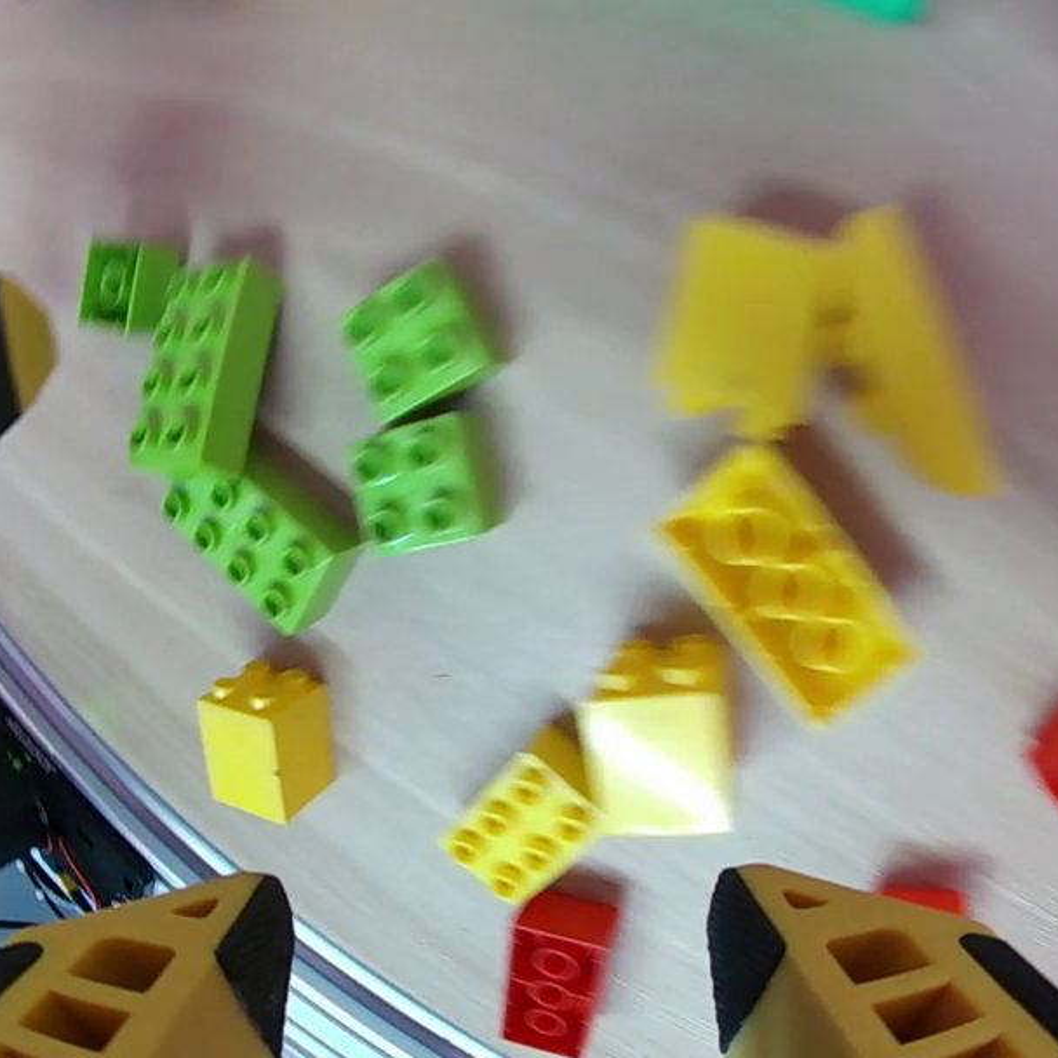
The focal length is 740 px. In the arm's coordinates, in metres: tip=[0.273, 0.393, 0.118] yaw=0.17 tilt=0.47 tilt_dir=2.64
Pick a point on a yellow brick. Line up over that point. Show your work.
Yellow brick: pixel (265, 721)
Where the gripper would land: (630, 700)
Gap right in the image ≈ -0.109 m
Gap up in the image ≈ -0.025 m
Image right, in the arm's axes = (cos(yaw), sin(yaw)) = (cos(0.17), sin(0.17)) = (0.986, 0.169)
Image up, in the arm's axes = (-sin(yaw), cos(yaw)) = (-0.169, 0.986)
Move = gap right × image right + gap up × image up = -0.109 × (0.986, 0.169) + (-0.025) × (-0.169, 0.986) = (-0.103, -0.043) m
New position = tip + move = (0.273, 0.393) + (-0.103, -0.043) = (0.170, 0.350) m
Length of the move = √((-0.103)² + (-0.043)²) = 0.112 m
Lined up already (within 0.02 m)? 0.112 ≥ 0.02, so no
